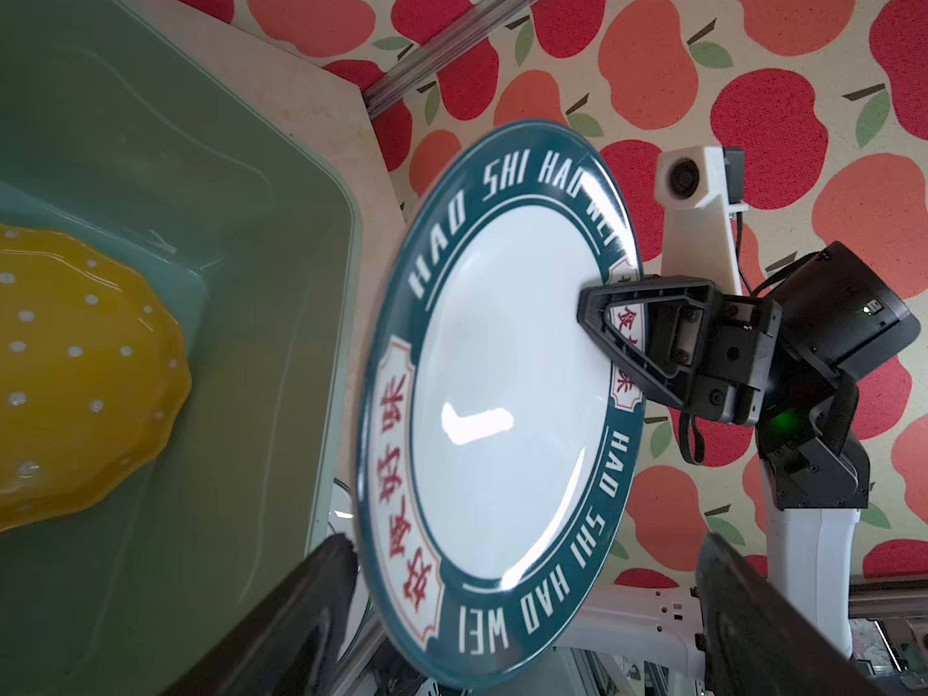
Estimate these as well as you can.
[request] fingertips past the lettered plate at (502, 412) after moving the gripper 9cm forward?
[reply] Yes
[request] In camera depth, does carrying the yellow scalloped plate at (59, 363) to the lettered plate at (502, 412) take it farther from the lens or closer to the lens?
[reply] Closer
[request] in the image, relative to the lettered plate at (502, 412), is the yellow scalloped plate at (59, 363) left or right?
[reply] Left
